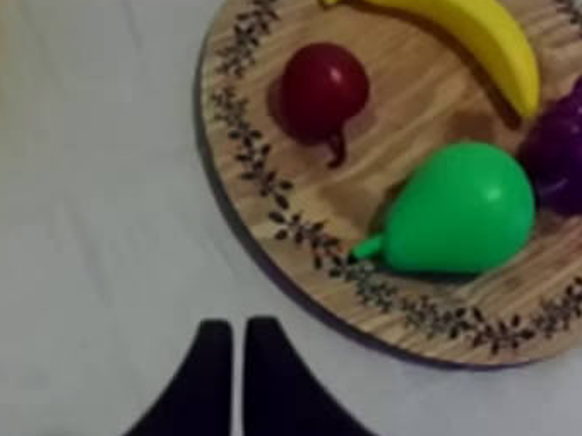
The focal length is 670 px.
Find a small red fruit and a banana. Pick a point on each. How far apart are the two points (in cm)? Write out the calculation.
Small red fruit: at (324, 84), depth ≈ 35.2 cm
Banana: at (459, 11), depth ≈ 39.7 cm
Difference across the image ≈ 11.7 cm
Depth difference = 39.7 - 35.2 = 4.5 cm
Distance = √(difference across the image² + depth difference²) = √(11.7² + 4.5²) = 12.5 cm
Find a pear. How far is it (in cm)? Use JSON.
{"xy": [459, 209], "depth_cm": 31.6}
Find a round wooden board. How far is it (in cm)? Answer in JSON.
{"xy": [408, 84], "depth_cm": 40.8}
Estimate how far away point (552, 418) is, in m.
0.326
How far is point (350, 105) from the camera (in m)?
0.358
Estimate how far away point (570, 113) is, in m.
0.354
